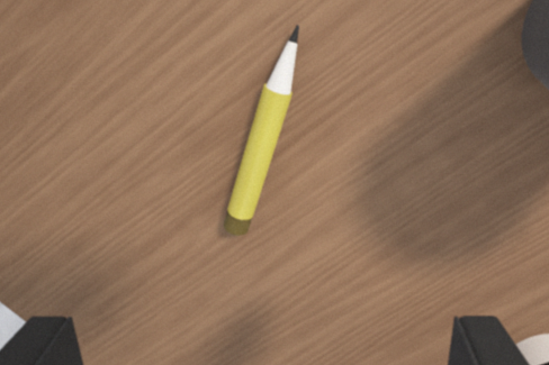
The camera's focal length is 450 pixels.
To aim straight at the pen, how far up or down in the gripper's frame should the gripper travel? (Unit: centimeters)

up: 1.6 cm

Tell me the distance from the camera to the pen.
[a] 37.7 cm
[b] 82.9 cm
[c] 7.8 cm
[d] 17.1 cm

d

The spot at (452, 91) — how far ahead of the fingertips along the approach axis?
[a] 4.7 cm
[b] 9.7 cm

b

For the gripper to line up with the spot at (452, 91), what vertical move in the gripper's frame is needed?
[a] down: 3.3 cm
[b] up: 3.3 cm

b

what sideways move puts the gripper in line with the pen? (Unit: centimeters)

left: 0.9 cm

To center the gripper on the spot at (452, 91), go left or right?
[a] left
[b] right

b

